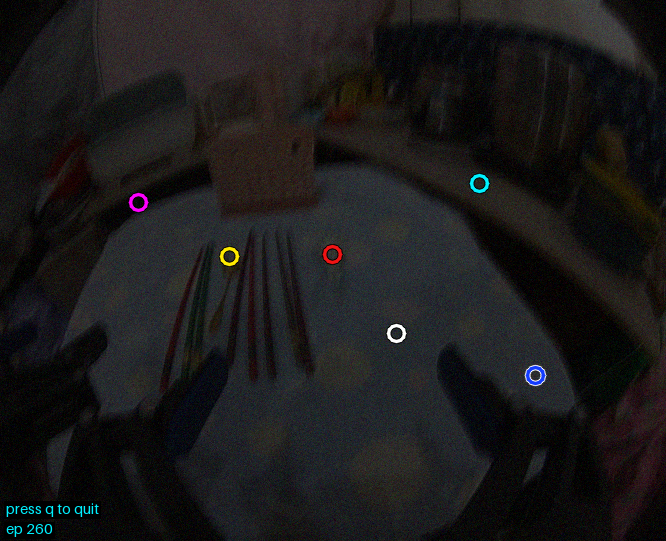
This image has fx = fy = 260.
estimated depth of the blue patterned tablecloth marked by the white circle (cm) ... 25.3
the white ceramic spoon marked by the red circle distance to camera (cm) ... 34.5
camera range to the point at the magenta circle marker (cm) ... 59.1
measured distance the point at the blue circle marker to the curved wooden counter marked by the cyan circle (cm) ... 41.5
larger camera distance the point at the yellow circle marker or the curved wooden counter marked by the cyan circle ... curved wooden counter marked by the cyan circle
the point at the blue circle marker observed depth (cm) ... 19.9
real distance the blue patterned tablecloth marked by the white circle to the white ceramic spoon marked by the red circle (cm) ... 14.3
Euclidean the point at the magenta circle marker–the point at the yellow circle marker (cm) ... 54.2
